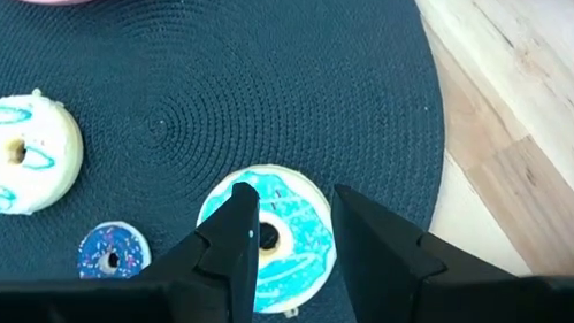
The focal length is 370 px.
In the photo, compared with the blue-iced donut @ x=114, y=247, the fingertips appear higher.
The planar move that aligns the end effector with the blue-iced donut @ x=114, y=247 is 0.105 m left and 0.099 m down.
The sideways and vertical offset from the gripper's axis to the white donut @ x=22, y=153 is 0.177 m left and 0.048 m down.
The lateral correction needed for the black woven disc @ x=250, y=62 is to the left.
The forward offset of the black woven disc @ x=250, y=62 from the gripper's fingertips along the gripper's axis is 0.159 m.
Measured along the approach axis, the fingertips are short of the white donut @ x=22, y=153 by 0.143 m.
